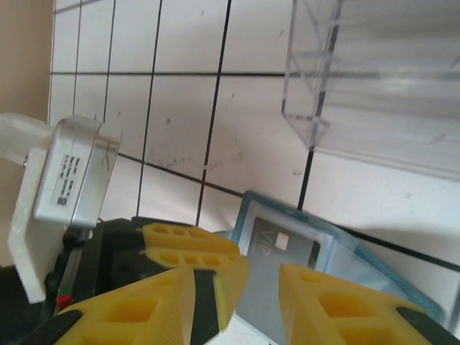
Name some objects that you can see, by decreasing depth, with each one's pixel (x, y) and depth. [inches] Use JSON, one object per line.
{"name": "clear blue plastic case", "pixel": [272, 233], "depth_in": 8.6}
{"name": "clear acrylic box", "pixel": [374, 81], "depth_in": 6.8}

